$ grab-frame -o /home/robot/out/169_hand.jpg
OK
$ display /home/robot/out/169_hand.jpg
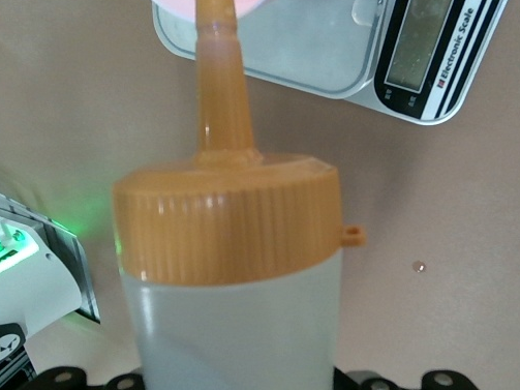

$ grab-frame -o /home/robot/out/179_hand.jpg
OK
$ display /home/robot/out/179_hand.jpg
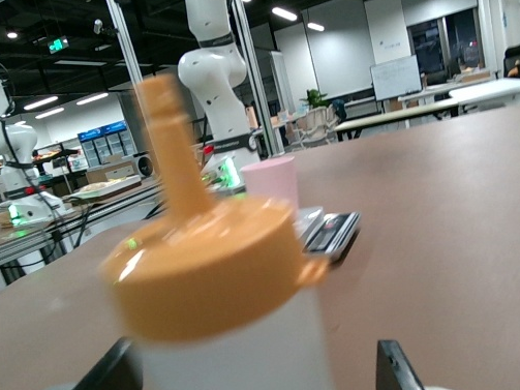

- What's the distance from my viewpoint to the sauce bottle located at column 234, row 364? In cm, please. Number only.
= 12.8
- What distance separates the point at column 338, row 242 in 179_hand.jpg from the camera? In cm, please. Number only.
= 46.6
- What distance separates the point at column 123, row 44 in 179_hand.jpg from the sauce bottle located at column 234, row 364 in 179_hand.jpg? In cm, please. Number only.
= 226.1
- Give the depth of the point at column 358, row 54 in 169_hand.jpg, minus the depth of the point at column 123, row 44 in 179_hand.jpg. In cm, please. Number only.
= -189.8
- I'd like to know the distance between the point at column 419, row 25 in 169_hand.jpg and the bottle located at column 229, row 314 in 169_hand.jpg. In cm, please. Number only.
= 19.3
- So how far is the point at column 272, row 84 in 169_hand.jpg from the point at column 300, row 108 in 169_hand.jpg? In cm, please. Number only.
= 2.7
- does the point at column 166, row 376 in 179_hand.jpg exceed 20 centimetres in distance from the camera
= No.
